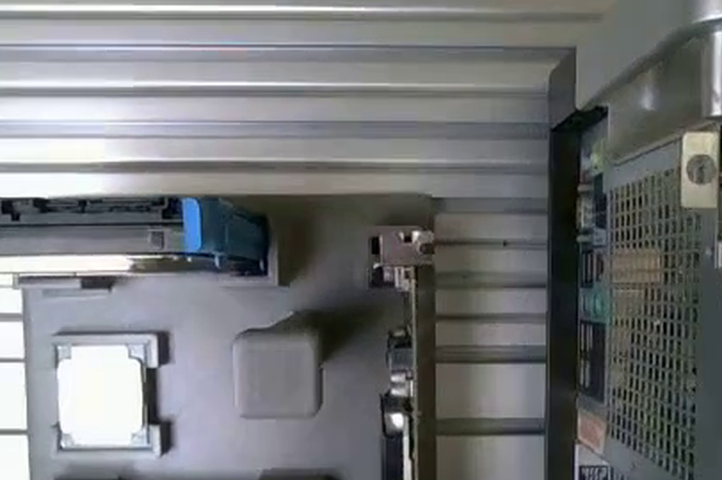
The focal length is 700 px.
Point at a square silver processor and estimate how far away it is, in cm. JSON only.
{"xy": [105, 400], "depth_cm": 35.6}
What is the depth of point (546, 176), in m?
0.365
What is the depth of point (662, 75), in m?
0.249
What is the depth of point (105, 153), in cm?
36.8
